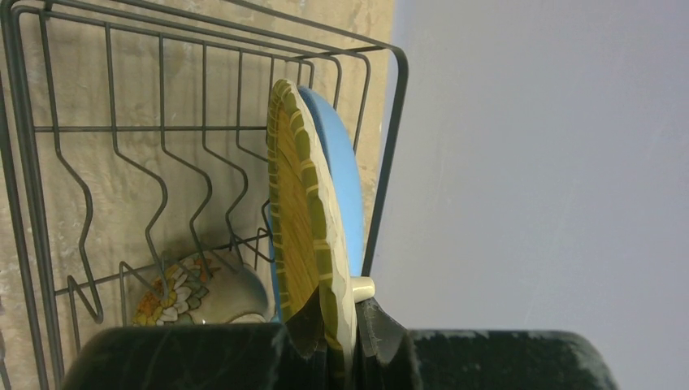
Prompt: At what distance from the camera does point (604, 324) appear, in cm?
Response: Along the camera's viewing axis, point (604, 324) is 36.6 cm out.

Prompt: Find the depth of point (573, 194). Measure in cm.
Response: Point (573, 194) has a depth from the camera of 35.4 cm.

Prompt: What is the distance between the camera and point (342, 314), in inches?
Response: From the lens, point (342, 314) is about 3.3 in away.

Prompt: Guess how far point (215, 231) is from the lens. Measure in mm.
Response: The range from the camera to point (215, 231) is 330 mm.

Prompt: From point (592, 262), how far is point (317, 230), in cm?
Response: The straight-line distance between point (592, 262) and point (317, 230) is 37.4 cm.

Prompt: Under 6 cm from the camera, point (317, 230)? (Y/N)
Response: N

